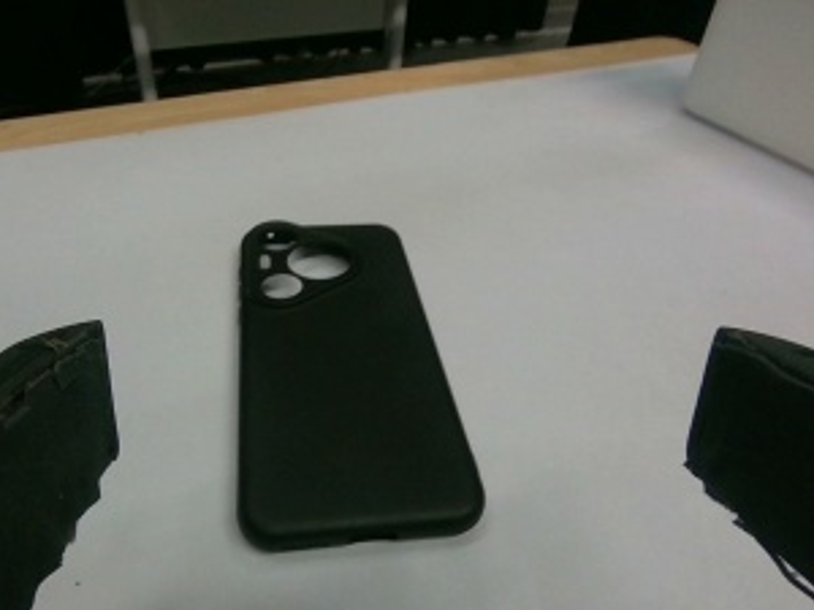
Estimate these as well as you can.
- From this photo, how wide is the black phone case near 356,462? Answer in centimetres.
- It's about 7.5 centimetres across.
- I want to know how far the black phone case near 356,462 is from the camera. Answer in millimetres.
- The black phone case near 356,462 sits about 193 millimetres away.
